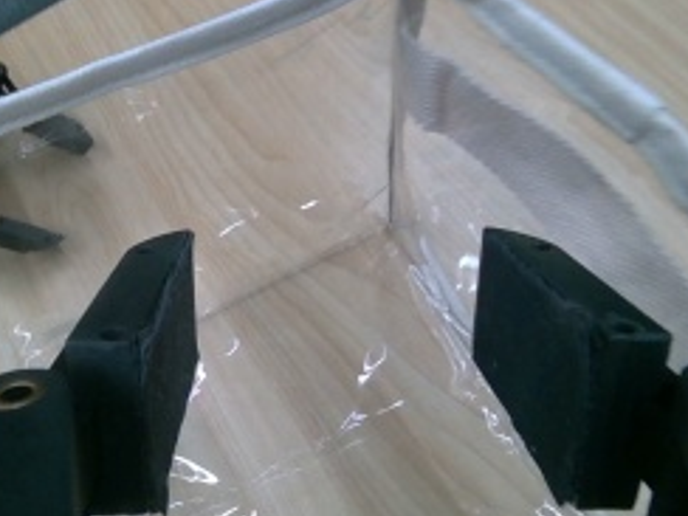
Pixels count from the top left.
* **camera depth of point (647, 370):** 73 mm
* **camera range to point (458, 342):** 329 mm
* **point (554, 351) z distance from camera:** 81 mm
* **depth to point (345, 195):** 363 mm
